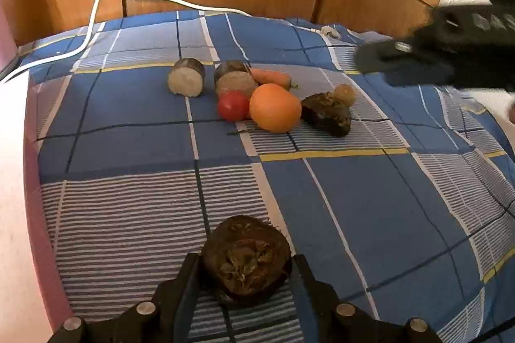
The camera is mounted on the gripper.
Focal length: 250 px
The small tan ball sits 23 cm from the camera.
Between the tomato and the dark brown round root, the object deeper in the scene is the tomato.
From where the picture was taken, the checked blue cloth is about 17 cm away.
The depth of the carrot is 23 cm.
